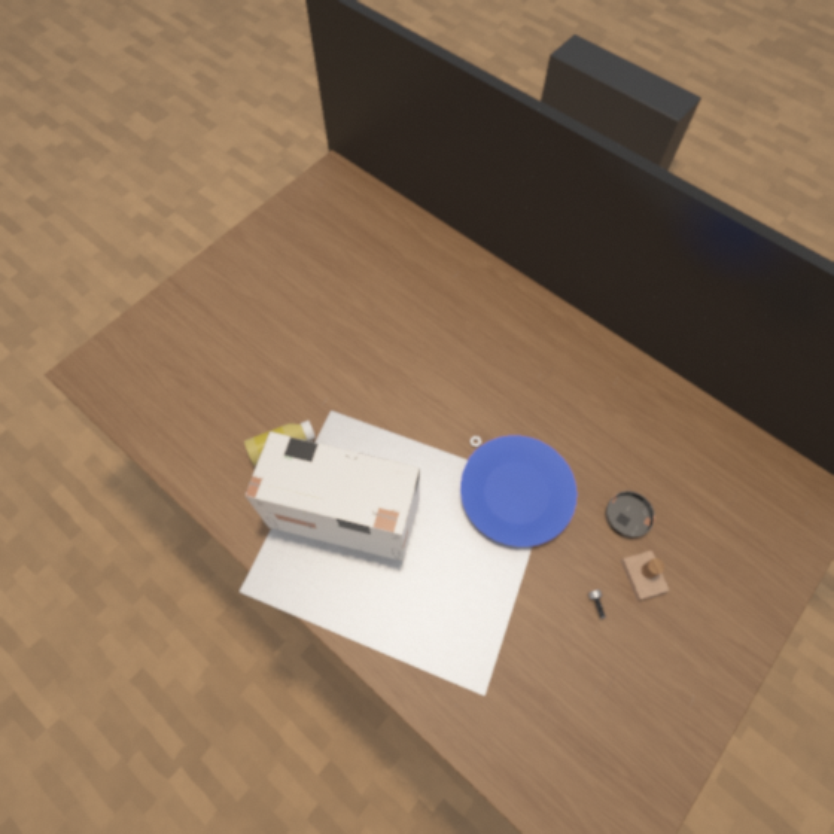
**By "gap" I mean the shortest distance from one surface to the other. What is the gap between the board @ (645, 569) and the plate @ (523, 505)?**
approx. 4 inches

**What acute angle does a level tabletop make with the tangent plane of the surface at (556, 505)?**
approx. 25°

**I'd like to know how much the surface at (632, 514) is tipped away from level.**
approx. 0°

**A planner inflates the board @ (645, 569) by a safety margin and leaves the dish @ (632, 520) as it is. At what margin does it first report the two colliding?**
approx. 1 inch

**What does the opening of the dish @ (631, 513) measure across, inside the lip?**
approx. 3 inches

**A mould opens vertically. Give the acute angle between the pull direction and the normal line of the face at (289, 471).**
approx. 0°

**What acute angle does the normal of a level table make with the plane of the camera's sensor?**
approx. 64°

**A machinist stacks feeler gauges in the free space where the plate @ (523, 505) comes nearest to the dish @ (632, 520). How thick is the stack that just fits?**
approx. 2 inches

